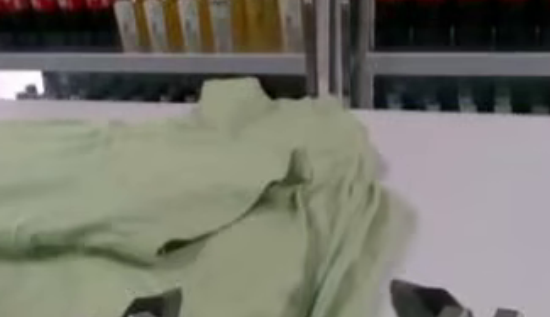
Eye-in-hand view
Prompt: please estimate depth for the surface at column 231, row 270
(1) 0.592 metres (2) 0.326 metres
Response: 2

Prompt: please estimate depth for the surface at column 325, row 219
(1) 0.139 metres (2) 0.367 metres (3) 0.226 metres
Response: 2

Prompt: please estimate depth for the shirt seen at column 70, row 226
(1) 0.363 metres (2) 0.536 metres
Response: 1

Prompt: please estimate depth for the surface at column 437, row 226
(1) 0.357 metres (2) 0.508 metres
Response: 1

